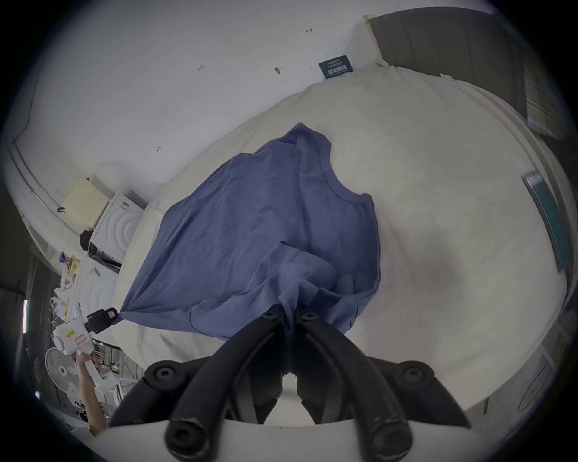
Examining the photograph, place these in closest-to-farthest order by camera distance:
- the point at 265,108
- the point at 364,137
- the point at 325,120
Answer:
the point at 364,137 < the point at 325,120 < the point at 265,108

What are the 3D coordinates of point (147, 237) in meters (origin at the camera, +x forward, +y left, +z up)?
(0.631, 0.667, -0.031)

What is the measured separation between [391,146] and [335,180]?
0.124m

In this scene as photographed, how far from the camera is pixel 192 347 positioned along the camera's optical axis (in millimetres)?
215

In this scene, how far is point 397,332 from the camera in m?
0.123

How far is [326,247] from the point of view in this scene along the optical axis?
195mm

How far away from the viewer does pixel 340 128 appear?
0.323m

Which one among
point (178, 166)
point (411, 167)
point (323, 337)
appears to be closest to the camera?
point (323, 337)

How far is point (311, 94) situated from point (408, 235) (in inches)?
28.97

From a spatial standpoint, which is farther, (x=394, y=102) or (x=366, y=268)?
(x=394, y=102)

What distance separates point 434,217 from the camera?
15.2cm

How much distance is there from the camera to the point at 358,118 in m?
0.314

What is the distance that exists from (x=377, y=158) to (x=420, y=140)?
0.094m

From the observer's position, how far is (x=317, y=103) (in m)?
0.478

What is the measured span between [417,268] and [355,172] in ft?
0.548

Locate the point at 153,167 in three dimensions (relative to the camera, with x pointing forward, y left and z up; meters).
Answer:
(1.038, 1.090, 0.518)

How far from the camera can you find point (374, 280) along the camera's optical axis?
0.514 ft

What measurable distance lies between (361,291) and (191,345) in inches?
11.08

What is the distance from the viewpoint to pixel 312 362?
0.065 m

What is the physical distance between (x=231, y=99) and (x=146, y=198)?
49.42 inches

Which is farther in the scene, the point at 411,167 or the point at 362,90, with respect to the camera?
the point at 362,90

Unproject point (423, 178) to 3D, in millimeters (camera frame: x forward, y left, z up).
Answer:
(179, -183, 72)

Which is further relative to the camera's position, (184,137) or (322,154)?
(184,137)
